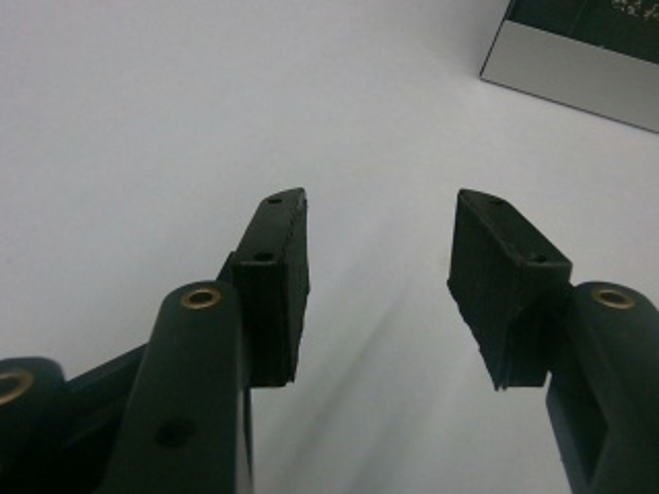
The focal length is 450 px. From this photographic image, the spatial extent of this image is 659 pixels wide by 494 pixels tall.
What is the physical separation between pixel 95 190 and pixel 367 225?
103 millimetres

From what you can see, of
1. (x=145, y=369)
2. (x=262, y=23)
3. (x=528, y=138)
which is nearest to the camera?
(x=145, y=369)

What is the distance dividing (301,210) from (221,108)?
111 mm

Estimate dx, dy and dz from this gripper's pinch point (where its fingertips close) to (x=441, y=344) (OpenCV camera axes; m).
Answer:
(0.027, 0.038, 0.042)

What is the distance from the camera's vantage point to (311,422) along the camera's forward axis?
134 millimetres

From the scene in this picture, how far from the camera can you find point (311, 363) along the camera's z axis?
5.65 inches

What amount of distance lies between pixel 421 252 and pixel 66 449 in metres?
0.13

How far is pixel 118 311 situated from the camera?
14.8cm

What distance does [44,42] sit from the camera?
21.0 centimetres

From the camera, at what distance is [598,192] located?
190 mm

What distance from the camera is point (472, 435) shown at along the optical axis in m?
0.14

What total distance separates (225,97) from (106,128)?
0.05 metres

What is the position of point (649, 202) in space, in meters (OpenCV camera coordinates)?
(0.142, -0.020, 0.189)

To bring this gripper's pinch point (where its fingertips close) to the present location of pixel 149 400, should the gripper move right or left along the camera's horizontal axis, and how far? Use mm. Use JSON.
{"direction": "left", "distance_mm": 34}

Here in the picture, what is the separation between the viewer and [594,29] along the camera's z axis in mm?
189

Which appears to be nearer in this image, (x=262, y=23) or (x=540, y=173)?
(x=540, y=173)

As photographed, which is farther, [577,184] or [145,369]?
[577,184]

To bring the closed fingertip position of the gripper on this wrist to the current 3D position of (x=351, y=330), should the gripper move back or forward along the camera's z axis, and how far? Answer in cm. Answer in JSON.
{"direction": "forward", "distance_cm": 4.3}

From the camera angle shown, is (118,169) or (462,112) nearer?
(118,169)

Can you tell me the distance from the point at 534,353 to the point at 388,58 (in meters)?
0.18

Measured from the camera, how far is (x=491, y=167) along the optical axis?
19.2 centimetres

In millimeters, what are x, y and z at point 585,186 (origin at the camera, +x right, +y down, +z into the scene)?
(114, -27, 191)

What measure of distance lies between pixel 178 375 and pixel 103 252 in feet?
0.37

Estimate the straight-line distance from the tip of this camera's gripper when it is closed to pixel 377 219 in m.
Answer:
0.07

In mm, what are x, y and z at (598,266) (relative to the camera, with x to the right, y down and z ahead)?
(106, 8, 170)

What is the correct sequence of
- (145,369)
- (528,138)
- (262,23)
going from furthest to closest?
1. (262,23)
2. (528,138)
3. (145,369)

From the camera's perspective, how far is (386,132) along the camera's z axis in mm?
198
